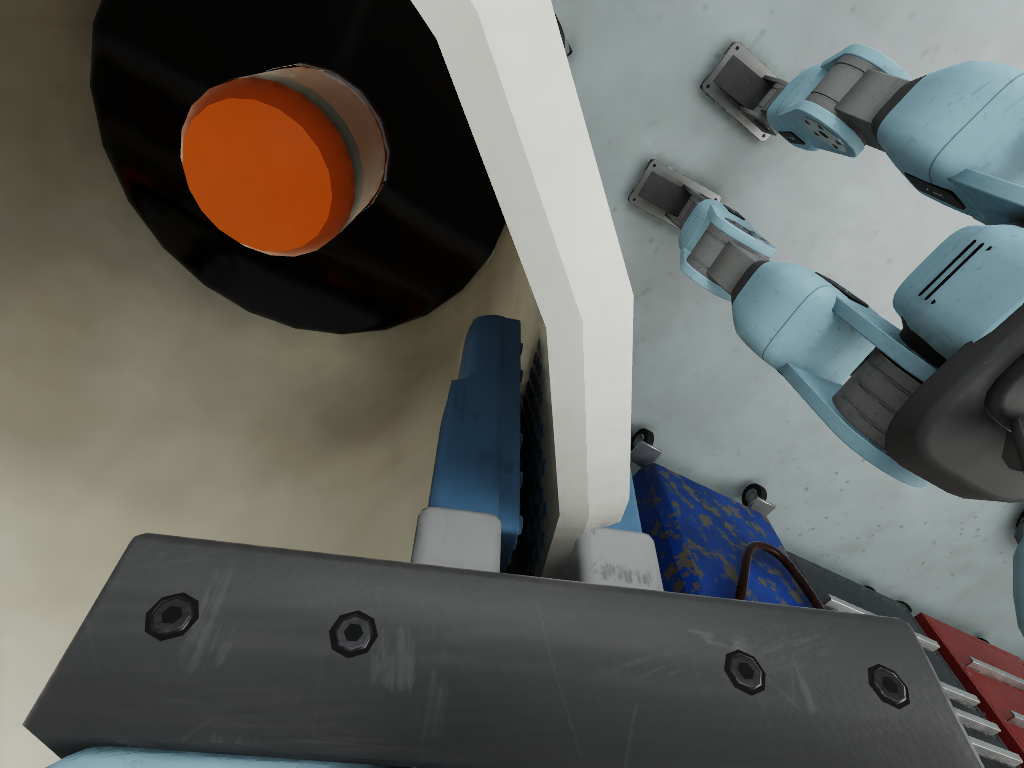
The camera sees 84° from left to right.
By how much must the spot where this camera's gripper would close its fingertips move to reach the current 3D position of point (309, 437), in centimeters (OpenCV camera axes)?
(-8.9, 2.3, 11.5)

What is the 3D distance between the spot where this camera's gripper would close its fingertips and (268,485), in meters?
0.141

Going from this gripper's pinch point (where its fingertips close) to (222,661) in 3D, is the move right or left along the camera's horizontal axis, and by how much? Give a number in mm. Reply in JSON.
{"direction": "left", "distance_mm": 29}

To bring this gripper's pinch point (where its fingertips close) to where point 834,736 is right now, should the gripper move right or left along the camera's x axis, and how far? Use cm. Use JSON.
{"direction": "right", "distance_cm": 3.3}

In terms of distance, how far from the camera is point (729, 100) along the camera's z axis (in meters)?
1.407

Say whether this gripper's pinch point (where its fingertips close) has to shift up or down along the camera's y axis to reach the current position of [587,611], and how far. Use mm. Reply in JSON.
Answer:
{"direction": "down", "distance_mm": 26}

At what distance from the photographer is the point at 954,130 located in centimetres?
67.7

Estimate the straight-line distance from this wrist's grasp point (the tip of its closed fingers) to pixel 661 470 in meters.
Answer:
1.812

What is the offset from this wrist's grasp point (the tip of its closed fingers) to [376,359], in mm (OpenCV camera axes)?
(-70, -13, 159)

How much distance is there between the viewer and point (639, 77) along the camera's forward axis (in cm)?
139.6

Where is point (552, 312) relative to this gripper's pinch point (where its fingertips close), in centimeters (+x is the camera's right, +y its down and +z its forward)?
(0.3, -0.8, -7.0)

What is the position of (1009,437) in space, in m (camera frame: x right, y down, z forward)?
(0.510, 0.055, 0.580)

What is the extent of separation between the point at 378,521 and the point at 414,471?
2.1cm

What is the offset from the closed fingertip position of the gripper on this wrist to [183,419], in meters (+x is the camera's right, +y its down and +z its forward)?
(-0.141, 0.015, 0.111)

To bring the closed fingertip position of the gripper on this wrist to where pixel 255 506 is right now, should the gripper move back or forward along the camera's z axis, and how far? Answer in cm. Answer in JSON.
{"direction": "forward", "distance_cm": 8.6}

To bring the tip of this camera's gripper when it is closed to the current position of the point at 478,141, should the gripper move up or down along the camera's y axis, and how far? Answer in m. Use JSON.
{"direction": "up", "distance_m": 0.023}

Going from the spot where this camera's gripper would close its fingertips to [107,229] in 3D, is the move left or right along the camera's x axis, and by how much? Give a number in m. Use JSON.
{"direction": "left", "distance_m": 0.187}

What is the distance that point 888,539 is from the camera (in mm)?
2304

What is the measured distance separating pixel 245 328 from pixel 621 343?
278 mm
